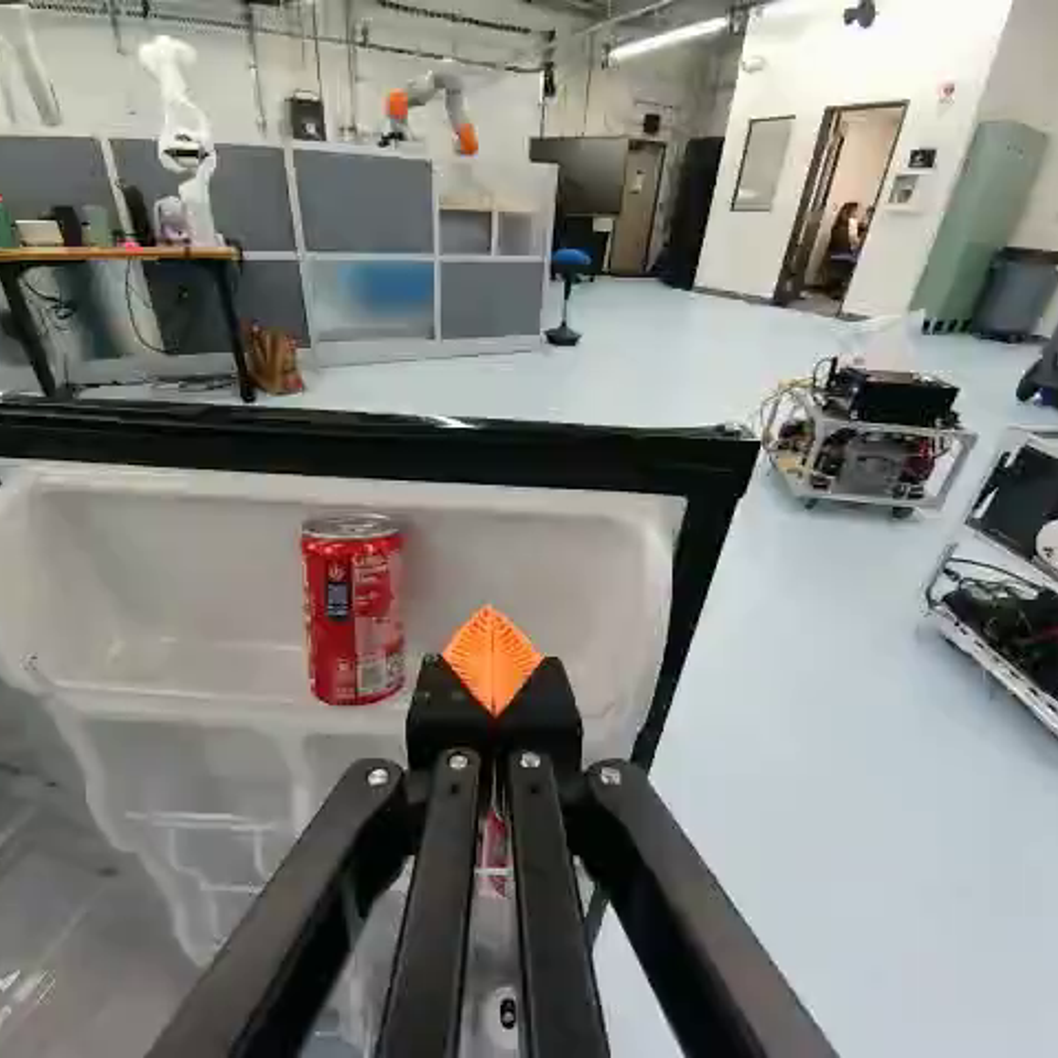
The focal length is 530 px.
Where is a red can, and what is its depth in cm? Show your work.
Pixel: (349, 549)
Endpoints: (305, 609), (397, 609)
Span in the image = 397 - 305 = 92 px
Actual span ≈ 5.0 cm
Distance = focal length * actual span / span in the image = 530 * 5.0 / 92 = 28.8 cm
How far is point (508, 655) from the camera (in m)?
0.173
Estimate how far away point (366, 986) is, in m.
0.567
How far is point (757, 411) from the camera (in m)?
3.022
